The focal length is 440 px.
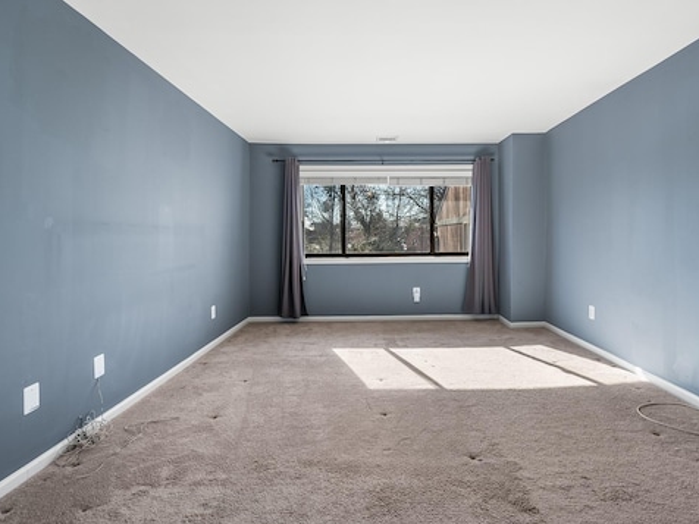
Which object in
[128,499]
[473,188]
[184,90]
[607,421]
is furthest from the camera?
[473,188]

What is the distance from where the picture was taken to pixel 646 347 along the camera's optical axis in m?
3.07

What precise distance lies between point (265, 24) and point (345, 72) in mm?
800

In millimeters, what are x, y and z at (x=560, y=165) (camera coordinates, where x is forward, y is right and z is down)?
(4433, 2277, -1047)

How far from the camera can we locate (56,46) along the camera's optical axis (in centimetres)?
231

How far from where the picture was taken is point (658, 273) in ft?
9.55

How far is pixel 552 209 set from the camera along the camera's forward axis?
183 inches

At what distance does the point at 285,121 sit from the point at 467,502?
3795 mm

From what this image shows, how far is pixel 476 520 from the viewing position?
1.65m

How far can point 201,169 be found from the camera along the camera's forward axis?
413 cm

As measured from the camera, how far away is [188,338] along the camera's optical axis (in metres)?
3.89

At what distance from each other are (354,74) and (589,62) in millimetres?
1669

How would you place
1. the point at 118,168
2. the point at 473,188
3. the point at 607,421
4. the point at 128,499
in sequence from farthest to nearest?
the point at 473,188
the point at 118,168
the point at 607,421
the point at 128,499

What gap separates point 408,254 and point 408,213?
543 millimetres

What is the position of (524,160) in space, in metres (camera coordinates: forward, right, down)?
(4.82, 2.05, -1.18)

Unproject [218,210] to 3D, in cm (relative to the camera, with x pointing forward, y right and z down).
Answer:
(454, -130, -53)

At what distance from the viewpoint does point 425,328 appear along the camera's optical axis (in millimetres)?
5035

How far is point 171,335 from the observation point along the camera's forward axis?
140 inches

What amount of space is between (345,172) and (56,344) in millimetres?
3765

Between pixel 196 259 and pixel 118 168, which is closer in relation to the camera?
pixel 118 168

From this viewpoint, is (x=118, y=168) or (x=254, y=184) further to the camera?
(x=254, y=184)

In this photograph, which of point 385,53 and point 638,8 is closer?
point 638,8

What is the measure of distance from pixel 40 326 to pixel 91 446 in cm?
70
